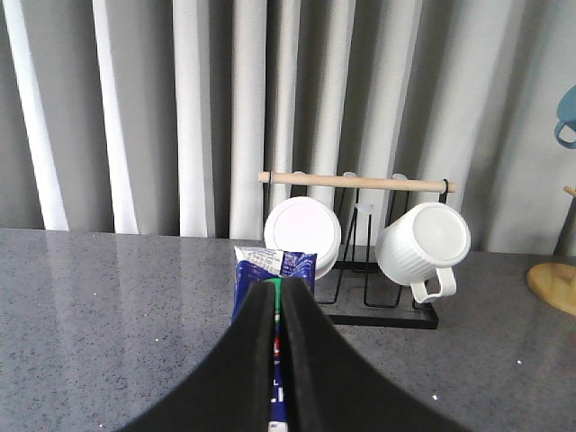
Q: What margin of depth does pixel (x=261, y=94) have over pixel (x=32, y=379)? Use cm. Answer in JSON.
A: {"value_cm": 17.6}
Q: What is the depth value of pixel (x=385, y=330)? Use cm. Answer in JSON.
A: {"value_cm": 55.9}
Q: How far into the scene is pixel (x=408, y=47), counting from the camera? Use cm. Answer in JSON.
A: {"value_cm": 59.8}
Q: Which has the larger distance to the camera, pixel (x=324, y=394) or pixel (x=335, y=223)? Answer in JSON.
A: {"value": "pixel (x=335, y=223)"}
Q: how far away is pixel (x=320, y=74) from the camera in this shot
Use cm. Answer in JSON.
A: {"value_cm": 62.8}
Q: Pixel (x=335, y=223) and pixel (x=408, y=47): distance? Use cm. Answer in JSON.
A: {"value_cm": 27.7}
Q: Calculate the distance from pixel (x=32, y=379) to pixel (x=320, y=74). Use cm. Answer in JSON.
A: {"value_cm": 50.6}
